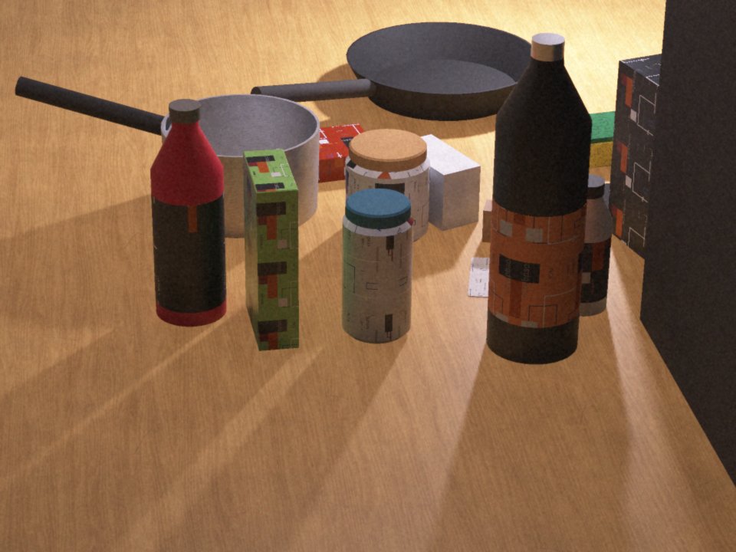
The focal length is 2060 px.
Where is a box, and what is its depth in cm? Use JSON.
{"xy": [271, 249], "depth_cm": 191.4}
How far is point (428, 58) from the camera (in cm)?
262.3
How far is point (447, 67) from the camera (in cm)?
260.1
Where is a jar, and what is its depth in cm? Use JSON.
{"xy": [376, 265], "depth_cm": 193.2}
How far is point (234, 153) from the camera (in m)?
2.31
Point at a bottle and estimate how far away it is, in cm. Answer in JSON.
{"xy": [539, 211], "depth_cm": 187.1}
